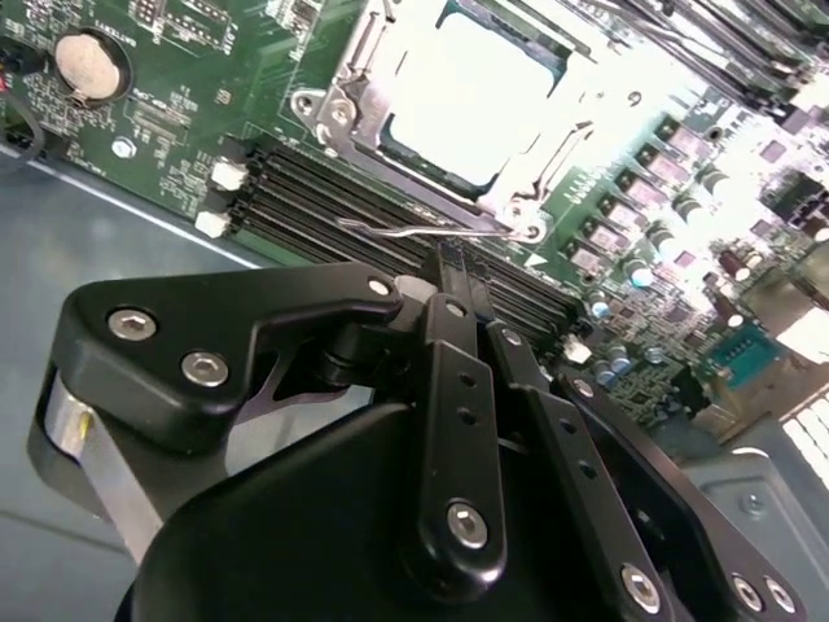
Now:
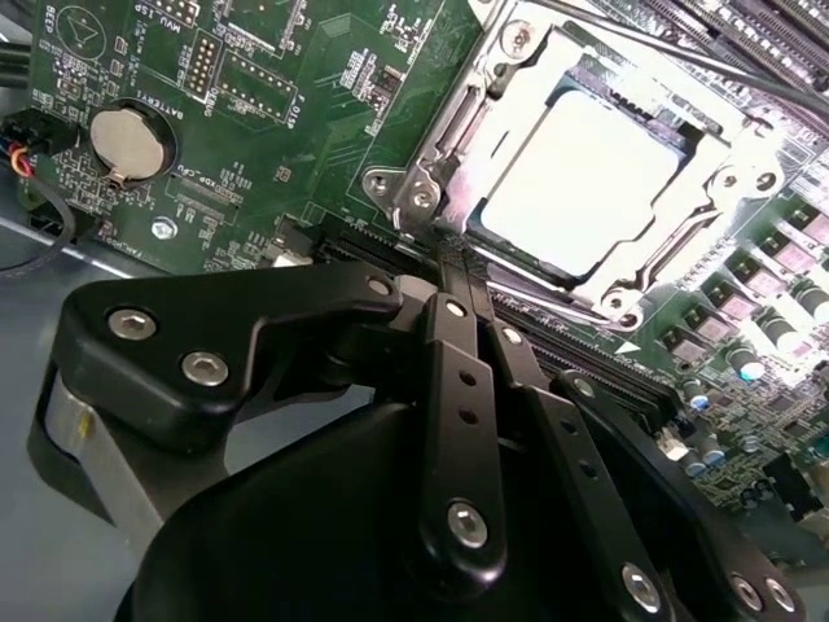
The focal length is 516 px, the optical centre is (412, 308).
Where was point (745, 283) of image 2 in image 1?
[626, 192]
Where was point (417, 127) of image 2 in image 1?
[334, 52]
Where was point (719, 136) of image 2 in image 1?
[588, 56]
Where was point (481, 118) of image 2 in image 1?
[382, 40]
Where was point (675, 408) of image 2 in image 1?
[577, 314]
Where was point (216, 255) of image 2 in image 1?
[170, 174]
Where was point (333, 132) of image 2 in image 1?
[263, 58]
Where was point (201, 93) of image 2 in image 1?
[149, 23]
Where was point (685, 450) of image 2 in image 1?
[591, 355]
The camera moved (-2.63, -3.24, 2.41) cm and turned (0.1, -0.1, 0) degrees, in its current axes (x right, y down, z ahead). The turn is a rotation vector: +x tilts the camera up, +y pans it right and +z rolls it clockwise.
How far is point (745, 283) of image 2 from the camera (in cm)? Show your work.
In image 1: (626, 192)
Lens distortion: small
Without the rotation = (626, 192) rotated by (-0.1, 0.1, 0) degrees = (627, 193)
Parallax in x = 627 - 745 = -118 px
Pixels from centre = 627 - 412 = 215 px
Depth = (focal length * move right - pixels from centre * move ahead) / parallax = (516 * (-2.63) - 215 * 2.41) / (-118) = (-1357.08 - 518.15) / (-118) = -1875.23 / (-118) = 15.9 cm
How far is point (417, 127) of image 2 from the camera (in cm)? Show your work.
In image 1: (334, 52)
Lens distortion: small
Without the rotation = (334, 52) rotated by (-0.1, 0.1, 0) degrees = (335, 53)
Parallax in x = 335 - 417 = -82 px
Pixels from centre = 335 - 412 = -77 px
Depth = (focal length * move right - pixels from centre * move ahead) / parallax = (516 * (-2.63) - (-77) * 2.41) / (-82) = (-1357.08 - (-185.57)) / (-82) = -1171.51 / (-82) = 14.3 cm
